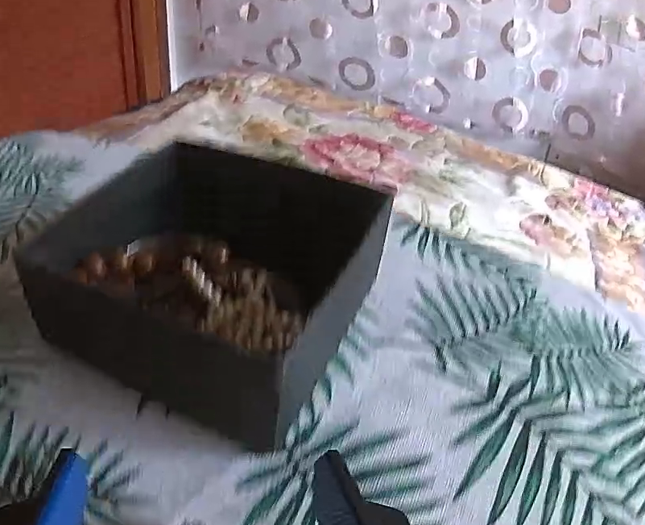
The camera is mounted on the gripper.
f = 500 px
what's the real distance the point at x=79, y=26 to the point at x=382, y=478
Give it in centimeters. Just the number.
123.3
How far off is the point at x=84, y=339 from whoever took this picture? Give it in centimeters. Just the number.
18.6
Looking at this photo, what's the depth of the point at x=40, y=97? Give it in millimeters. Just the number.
979
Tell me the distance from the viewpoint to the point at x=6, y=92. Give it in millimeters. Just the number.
877
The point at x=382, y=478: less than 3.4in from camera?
no
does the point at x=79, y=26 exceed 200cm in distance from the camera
no
